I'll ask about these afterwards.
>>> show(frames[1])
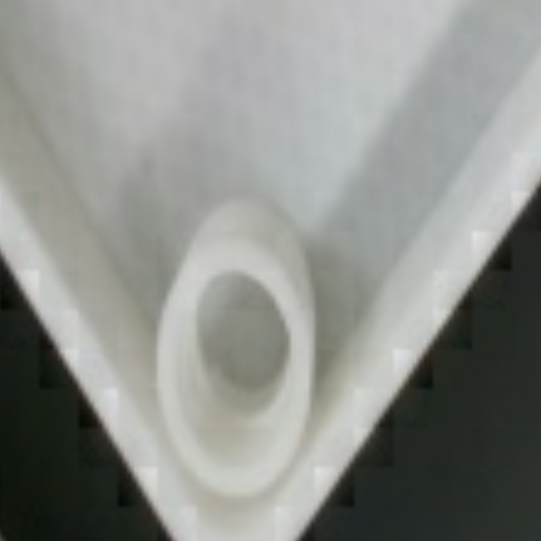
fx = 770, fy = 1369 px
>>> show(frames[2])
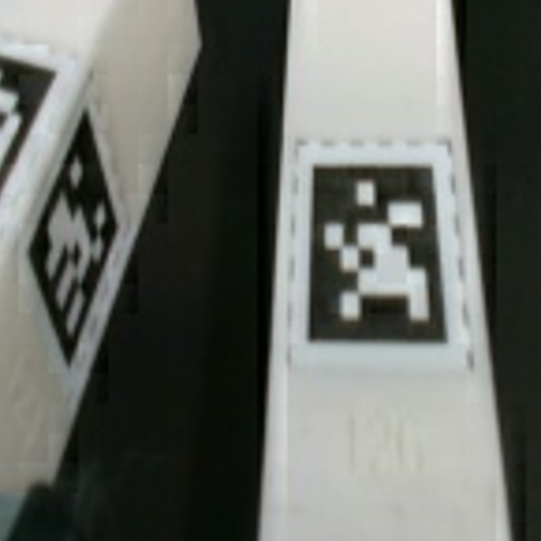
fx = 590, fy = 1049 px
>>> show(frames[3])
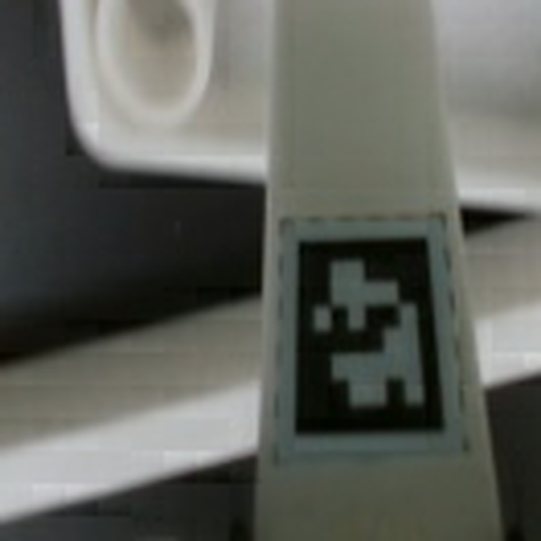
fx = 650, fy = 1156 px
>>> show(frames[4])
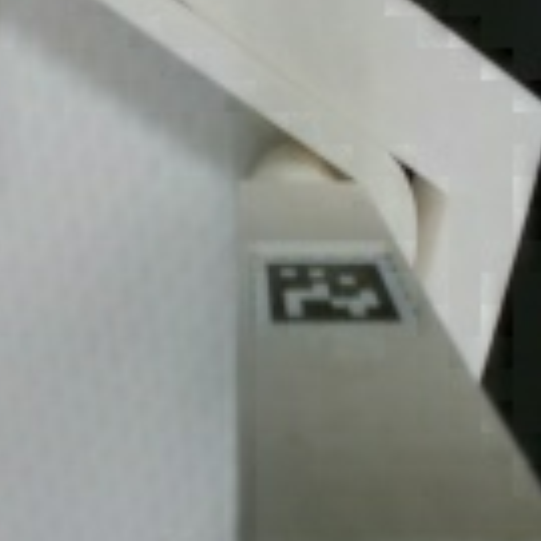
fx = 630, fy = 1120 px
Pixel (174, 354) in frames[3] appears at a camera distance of 266 mm.
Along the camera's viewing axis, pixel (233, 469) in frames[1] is 170 mm out.
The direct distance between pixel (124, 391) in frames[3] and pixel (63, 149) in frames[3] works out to 57 mm.
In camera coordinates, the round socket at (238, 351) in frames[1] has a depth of 194 mm.
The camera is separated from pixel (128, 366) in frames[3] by 268 mm.
